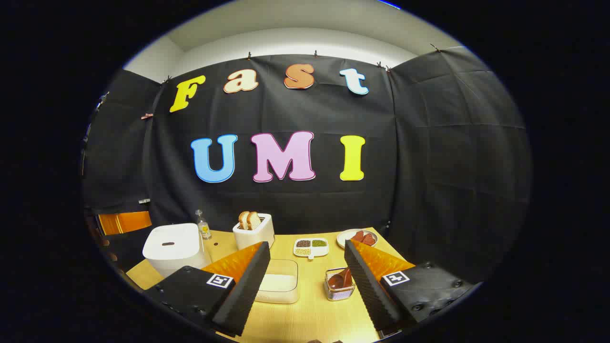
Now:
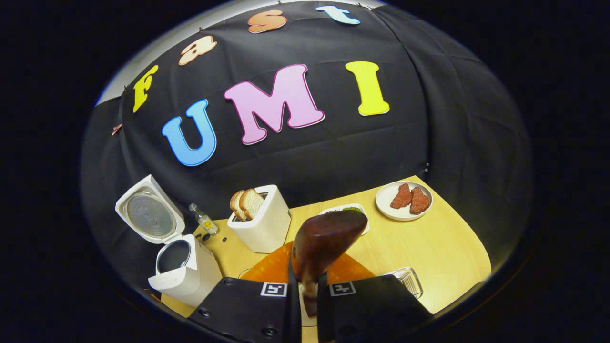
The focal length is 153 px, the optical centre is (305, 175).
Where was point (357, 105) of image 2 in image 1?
[340, 171]
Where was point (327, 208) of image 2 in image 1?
[302, 238]
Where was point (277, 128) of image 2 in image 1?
[281, 177]
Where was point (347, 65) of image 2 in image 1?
[341, 138]
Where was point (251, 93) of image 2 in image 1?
[270, 145]
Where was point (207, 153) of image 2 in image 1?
[223, 177]
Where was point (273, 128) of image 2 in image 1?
[278, 175]
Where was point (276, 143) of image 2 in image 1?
[277, 186]
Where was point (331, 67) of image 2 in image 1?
[331, 137]
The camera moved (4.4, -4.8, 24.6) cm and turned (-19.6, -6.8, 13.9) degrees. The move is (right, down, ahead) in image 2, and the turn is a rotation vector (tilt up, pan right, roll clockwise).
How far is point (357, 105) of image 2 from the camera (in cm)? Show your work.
Match in image 1: (340, 171)
Lens distortion: too large to triangulate
Estimated depth ≈ 55.3 cm
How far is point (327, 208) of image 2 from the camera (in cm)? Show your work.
Match in image 1: (302, 238)
Lens distortion: too large to triangulate
Estimated depth ≈ 56.1 cm
